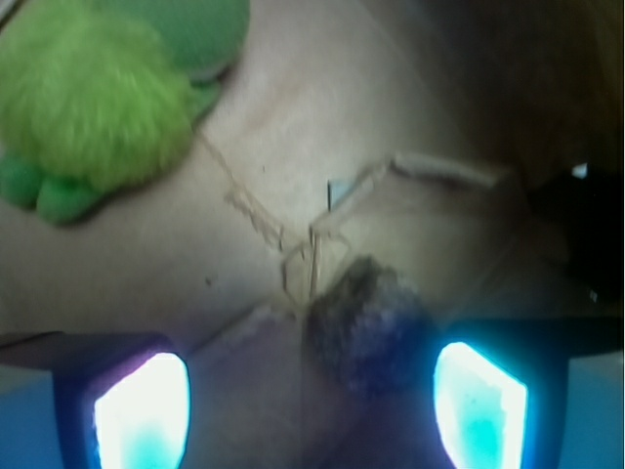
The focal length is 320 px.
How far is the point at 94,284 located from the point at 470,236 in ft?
0.371

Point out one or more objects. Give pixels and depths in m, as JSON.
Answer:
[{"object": "rock", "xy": [367, 328], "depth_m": 0.085}]

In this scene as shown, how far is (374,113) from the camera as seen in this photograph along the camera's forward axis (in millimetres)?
97

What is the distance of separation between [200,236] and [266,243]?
19 millimetres

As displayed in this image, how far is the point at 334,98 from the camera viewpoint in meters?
0.095

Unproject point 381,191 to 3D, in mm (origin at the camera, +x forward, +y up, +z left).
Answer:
(93, 14, -24)

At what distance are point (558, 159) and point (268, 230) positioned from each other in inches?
3.74

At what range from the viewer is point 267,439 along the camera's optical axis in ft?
0.323

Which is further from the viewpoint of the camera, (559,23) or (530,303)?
(530,303)

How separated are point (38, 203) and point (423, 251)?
106mm

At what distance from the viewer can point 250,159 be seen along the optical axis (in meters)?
0.092

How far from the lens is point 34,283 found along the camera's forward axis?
8.3 cm

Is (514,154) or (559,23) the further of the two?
(514,154)

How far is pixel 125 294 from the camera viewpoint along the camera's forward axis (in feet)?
0.290

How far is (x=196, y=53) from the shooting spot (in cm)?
6.5

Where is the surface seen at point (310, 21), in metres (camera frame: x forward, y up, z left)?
(0.091, 0.064, -0.004)

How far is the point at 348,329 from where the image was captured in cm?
8.5
